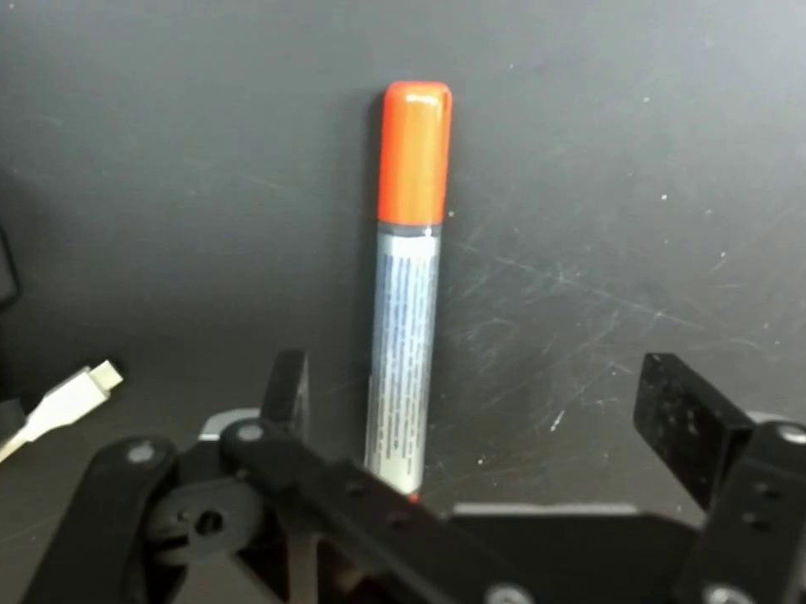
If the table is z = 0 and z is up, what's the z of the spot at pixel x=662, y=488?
Around 0.0 cm
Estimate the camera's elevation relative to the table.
Around 17.8 cm
